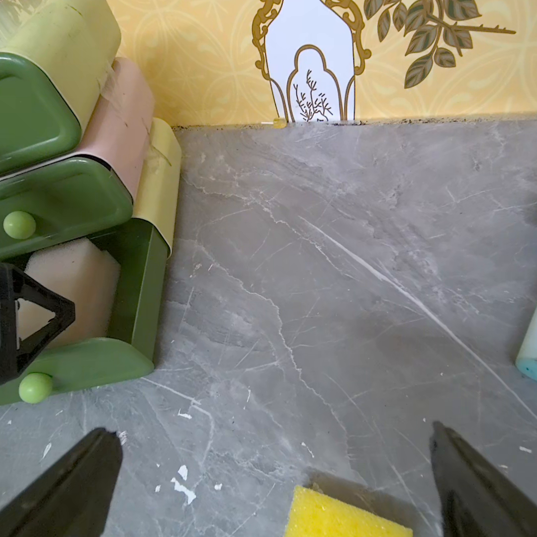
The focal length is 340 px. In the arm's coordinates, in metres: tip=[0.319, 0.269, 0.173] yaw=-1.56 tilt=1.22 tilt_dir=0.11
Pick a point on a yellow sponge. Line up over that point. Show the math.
Yellow sponge: at (328, 524)
Going straight down, the gripper lands at: (332, 518)
Offset right in the picture ≈ -0.003 m
Offset up in the picture ≈ -0.002 m
Picture right, in the arm's axes = (cos(yaw), sin(yaw)) = (cos(-1.56), sin(-1.56)) = (0.011, -1.000)
Picture up, in the arm's axes = (-sin(yaw), cos(yaw)) = (1.000, 0.011)
Move = offset right × picture right + offset up × picture up = -0.003 × (0.011, -1.000) + (-0.002) × (1.000, 0.011) = (-0.002, 0.003) m
Target = tip + move = (0.319, 0.269) + (-0.002, 0.003) = (0.317, 0.272) m
Length of the move = √((-0.002)² + 0.003²) = 0.004 m
Lined up already (within 0.02 m)? 0.004 < 0.02, so yes
